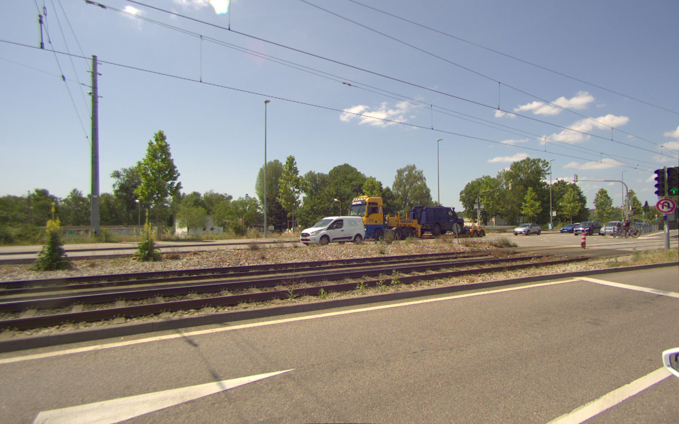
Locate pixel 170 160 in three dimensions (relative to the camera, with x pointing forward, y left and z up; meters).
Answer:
(27.05, 13.35, 4.03)

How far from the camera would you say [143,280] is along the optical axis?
8.49 metres

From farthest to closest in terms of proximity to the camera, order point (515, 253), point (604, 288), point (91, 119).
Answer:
1. point (91, 119)
2. point (515, 253)
3. point (604, 288)

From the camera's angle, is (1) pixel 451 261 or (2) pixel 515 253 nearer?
(1) pixel 451 261

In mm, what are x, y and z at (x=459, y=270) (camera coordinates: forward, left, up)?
(10241, -3440, -1581)

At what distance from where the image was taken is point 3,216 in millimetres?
24374

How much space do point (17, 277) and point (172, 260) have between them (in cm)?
417

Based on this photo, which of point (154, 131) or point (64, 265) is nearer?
point (64, 265)

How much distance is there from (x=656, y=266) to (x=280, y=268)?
37.8 feet

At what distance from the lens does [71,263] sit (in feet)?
36.1

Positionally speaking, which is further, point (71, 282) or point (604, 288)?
point (71, 282)

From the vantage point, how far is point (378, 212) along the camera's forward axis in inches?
1209

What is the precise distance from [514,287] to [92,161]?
26.9 m

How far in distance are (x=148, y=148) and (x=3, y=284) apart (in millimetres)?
20429

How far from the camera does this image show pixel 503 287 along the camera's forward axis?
7.11m

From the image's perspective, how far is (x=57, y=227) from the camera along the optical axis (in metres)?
10.7

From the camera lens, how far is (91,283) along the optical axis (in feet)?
26.1

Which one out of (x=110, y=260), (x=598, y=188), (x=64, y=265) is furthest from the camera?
(x=598, y=188)

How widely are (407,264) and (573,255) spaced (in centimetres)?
723

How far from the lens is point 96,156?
23907 millimetres

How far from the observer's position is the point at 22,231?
2136 centimetres

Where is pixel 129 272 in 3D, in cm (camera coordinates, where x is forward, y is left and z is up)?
(969, 590, -156)

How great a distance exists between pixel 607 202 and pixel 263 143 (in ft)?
252
